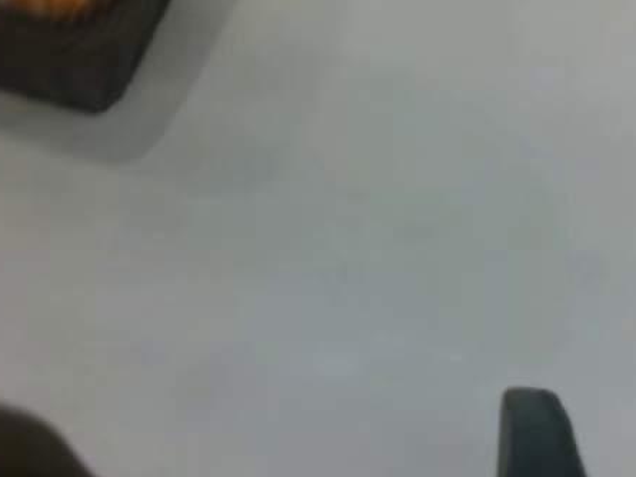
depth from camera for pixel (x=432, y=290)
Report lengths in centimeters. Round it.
44 cm
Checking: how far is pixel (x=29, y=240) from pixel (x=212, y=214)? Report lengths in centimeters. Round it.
9 cm
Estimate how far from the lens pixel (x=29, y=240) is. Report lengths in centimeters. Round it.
44 cm
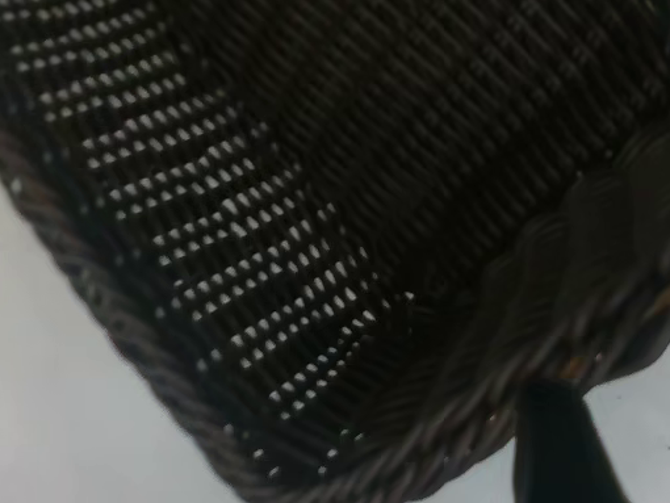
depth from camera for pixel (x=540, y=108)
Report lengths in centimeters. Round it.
25 cm
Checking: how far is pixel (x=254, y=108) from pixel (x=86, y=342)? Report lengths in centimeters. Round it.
17 cm
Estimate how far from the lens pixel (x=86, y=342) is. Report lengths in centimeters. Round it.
41 cm
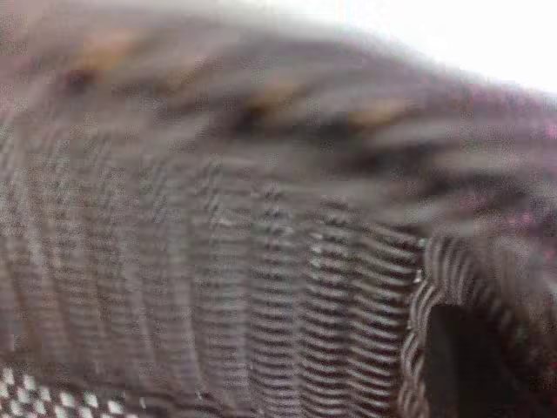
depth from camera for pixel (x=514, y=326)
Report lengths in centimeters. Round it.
12 cm
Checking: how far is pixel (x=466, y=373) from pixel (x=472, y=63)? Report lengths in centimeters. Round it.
9 cm
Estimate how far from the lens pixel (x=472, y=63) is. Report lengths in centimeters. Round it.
14 cm
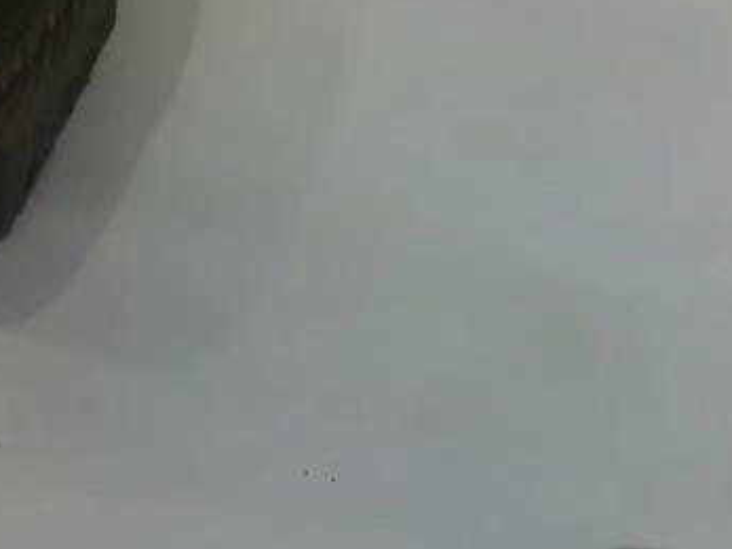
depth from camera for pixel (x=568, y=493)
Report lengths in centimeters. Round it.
45 cm
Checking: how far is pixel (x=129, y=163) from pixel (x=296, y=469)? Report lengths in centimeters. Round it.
15 cm
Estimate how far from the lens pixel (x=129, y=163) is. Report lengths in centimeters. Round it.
51 cm
